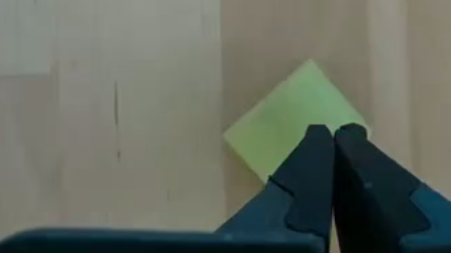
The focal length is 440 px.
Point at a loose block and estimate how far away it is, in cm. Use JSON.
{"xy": [287, 122], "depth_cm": 13.6}
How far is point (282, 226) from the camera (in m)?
0.060
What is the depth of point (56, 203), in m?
0.128
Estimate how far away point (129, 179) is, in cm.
13.1
